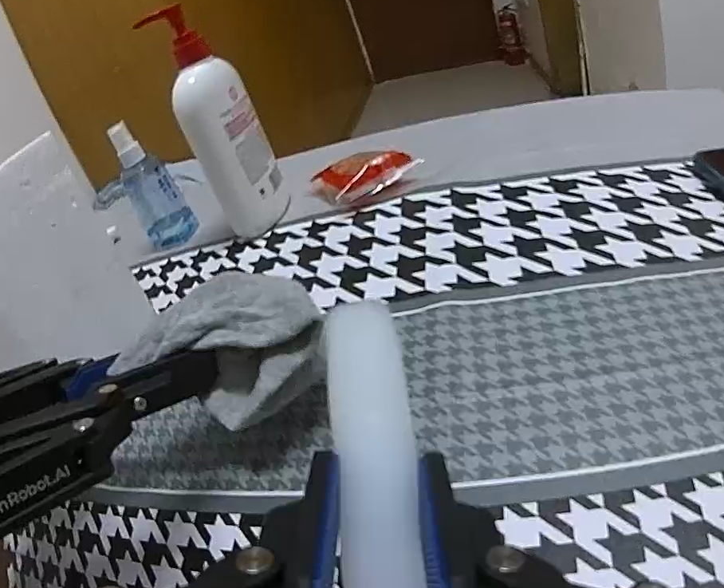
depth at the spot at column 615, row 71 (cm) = 139.8
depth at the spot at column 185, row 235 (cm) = 43.9
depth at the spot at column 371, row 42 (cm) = 346.2
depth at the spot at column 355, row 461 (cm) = 12.2
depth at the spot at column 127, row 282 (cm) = 31.0
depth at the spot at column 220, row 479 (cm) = 21.0
